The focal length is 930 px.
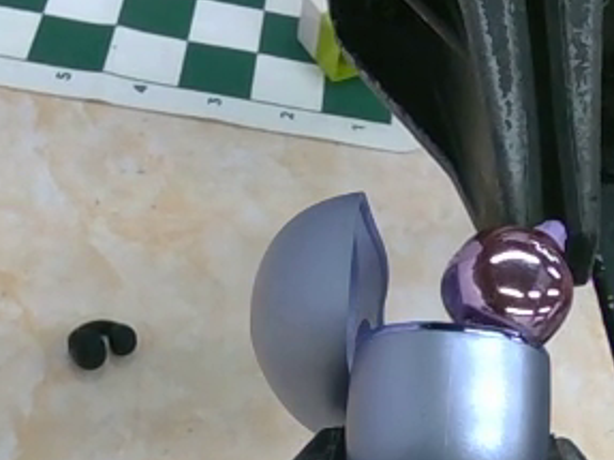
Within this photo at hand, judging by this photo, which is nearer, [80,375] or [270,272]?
[270,272]

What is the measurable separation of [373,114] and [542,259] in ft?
1.27

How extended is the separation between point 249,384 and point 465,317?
0.28 metres

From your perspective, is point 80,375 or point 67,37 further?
point 67,37

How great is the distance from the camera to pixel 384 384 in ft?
0.37

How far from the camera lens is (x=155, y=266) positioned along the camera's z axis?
1.402 ft

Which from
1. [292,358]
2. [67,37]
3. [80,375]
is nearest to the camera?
[292,358]

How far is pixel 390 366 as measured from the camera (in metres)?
0.11

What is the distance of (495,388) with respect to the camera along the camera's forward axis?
0.364ft

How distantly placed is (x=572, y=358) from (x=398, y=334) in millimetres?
331

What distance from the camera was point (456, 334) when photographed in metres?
0.11

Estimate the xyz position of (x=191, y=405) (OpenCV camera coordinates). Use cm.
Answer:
(-4.6, 7.3, 38.5)

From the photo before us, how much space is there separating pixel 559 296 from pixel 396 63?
0.07 m

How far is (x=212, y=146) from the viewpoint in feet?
1.57

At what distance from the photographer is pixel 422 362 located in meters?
0.11

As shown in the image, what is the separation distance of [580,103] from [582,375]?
0.31 m

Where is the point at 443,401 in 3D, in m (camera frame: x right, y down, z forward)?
(0.017, 0.021, 0.110)

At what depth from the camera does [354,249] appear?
129 mm

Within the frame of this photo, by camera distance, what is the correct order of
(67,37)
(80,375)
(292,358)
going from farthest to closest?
(67,37) > (80,375) > (292,358)

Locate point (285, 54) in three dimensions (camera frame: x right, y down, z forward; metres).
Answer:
(-0.009, -0.095, 0.528)

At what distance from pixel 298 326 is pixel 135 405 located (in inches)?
10.70

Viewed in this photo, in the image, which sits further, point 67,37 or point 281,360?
point 67,37

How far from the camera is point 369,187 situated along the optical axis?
475 millimetres
